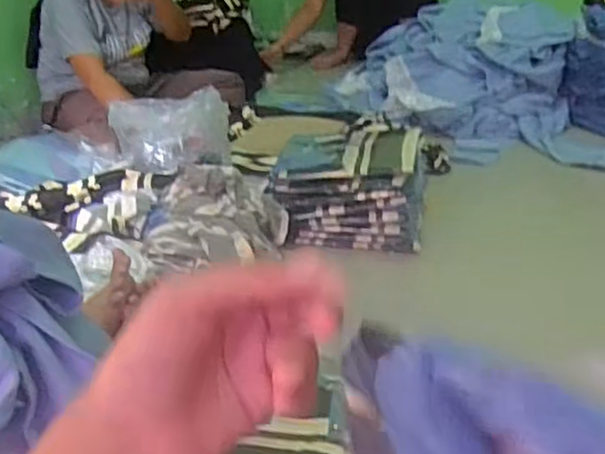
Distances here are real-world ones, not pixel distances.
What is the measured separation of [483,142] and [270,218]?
809 mm

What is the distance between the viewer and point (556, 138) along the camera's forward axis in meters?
1.957

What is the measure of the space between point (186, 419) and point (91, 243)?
3.144 ft

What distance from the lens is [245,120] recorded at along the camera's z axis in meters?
2.060

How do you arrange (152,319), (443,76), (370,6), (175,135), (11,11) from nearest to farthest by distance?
(152,319), (175,135), (11,11), (443,76), (370,6)

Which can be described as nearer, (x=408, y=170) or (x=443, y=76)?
(x=408, y=170)

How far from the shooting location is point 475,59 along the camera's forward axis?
1985 millimetres

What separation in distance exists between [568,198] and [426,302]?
0.539 meters

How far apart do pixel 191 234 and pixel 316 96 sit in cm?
125.4

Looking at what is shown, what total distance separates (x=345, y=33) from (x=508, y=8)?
94.2 centimetres

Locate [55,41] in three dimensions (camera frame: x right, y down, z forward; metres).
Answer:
(-0.675, -0.507, 1.853)

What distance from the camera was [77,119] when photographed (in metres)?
1.890

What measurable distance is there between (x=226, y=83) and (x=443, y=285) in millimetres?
1014

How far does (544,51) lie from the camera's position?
6.507 ft

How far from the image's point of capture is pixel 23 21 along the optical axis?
6.136 feet

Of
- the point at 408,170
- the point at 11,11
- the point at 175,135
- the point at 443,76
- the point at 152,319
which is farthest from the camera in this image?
the point at 443,76

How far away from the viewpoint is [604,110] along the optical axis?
6.424 ft

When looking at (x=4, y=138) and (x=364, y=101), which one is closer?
(x=4, y=138)

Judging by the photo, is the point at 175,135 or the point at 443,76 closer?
the point at 175,135

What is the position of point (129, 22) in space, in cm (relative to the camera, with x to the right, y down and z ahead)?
(-49.1, -57.9, 194.4)

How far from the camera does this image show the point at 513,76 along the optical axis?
6.453 feet

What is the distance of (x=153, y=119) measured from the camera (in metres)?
1.522

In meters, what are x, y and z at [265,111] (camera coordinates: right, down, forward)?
(-0.119, -0.364, 2.224)
